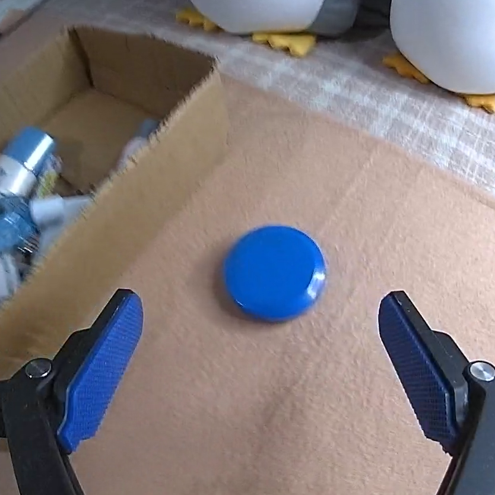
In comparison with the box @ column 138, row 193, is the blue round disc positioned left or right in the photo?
right
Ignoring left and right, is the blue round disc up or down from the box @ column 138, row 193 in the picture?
down
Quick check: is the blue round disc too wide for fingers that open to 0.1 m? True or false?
False
